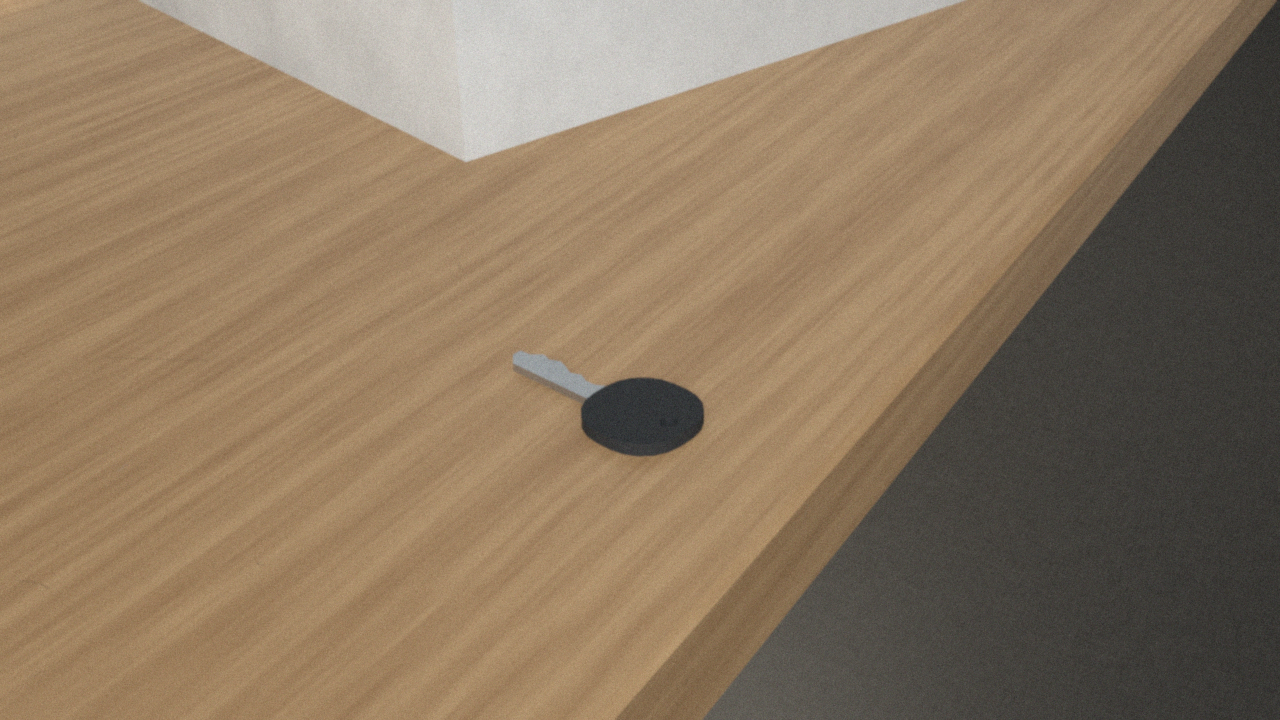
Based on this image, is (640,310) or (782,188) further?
(782,188)

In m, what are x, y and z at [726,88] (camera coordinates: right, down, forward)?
(0.031, -0.097, 0.497)

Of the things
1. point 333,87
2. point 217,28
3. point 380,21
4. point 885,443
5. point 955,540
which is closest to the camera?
point 885,443

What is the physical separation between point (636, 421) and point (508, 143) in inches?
6.80

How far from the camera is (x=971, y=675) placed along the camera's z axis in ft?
4.095

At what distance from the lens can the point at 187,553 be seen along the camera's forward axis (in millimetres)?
274

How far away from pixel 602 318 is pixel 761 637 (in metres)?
0.100

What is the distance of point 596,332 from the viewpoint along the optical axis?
347 millimetres

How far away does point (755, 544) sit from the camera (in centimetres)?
27.4

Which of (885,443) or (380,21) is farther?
(380,21)

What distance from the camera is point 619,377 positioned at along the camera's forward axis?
0.328 m

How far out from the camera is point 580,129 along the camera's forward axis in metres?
0.465

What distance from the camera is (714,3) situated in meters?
0.488

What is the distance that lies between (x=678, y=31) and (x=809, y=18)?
2.66 inches

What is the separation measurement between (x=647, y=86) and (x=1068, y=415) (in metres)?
1.241

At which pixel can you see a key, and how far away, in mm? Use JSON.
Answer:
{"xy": [623, 407], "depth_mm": 311}

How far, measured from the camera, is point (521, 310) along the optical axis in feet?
1.172

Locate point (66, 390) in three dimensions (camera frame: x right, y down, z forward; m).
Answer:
(-0.135, 0.007, 0.327)
